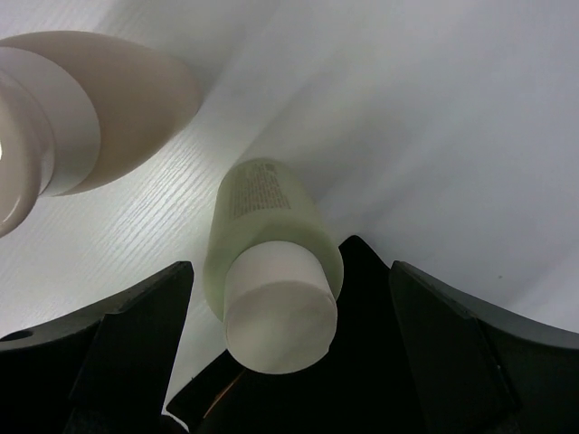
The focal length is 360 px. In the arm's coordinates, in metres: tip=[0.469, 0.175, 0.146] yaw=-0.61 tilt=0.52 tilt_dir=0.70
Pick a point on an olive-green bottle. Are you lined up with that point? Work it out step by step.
Olive-green bottle: at (267, 226)
Spot straight below the gripper: (288, 267)
Error right in the image ~ -0.007 m
Error up in the image ~ 0.012 m
Image right, in the arm's axes = (cos(yaw), sin(yaw)) = (cos(-0.61), sin(-0.61)) = (0.820, -0.573)
Image up, in the arm's axes = (-sin(yaw), cos(yaw)) = (0.573, 0.820)
Move = error right * image right + error up * image up = -0.007 * (0.820, -0.573) + 0.012 * (0.573, 0.820) = (0.001, 0.014) m
Goal = tip + move = (0.469, 0.175) + (0.001, 0.014) = (0.470, 0.189) m
Length of the move = sqrt(0.001**2 + 0.014**2) = 0.014 m
Lined up (within 0.02 m)? 0.014 < 0.02, so yes
